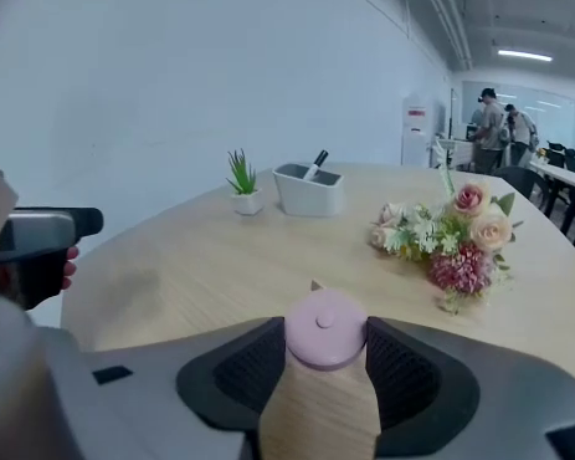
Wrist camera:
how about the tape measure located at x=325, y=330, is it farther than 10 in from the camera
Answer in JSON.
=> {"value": false}
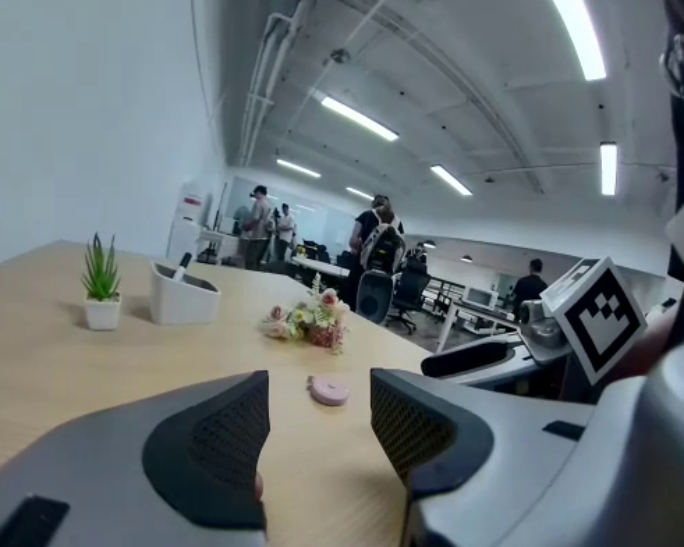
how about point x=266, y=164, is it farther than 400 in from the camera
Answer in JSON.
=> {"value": false}
